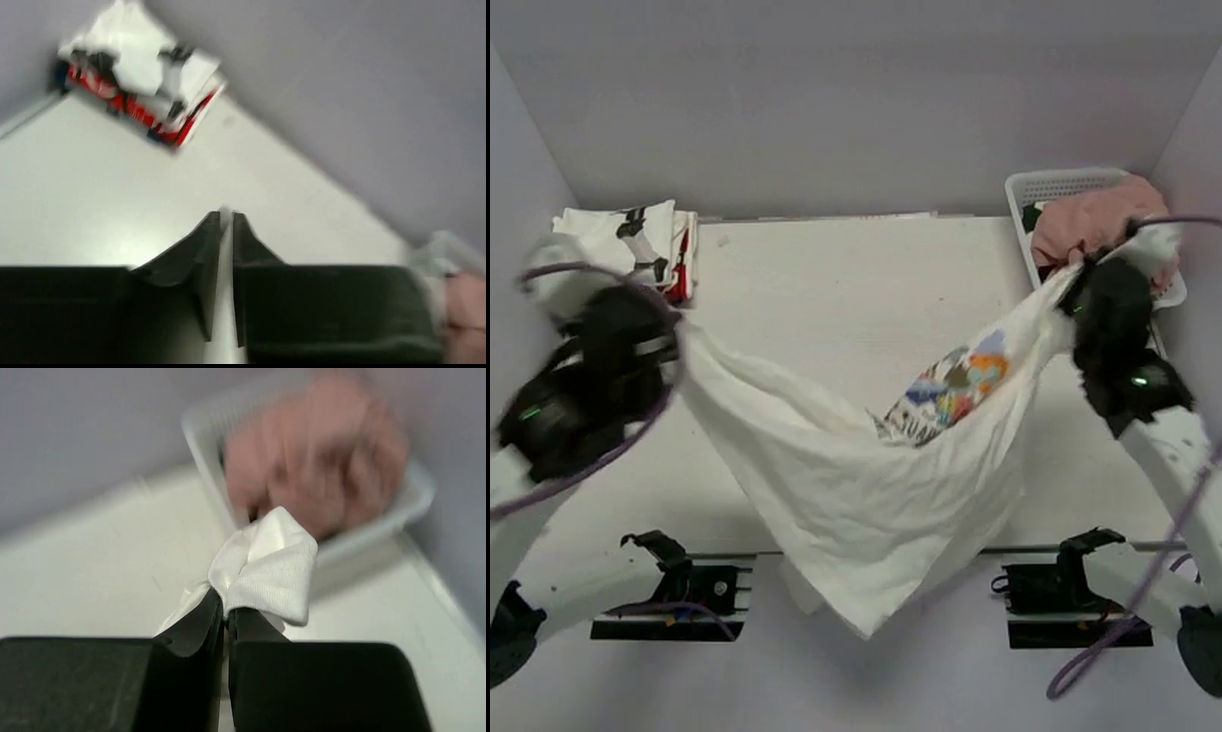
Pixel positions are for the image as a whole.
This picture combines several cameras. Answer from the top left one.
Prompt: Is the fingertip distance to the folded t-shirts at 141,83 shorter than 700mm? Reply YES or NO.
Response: YES.

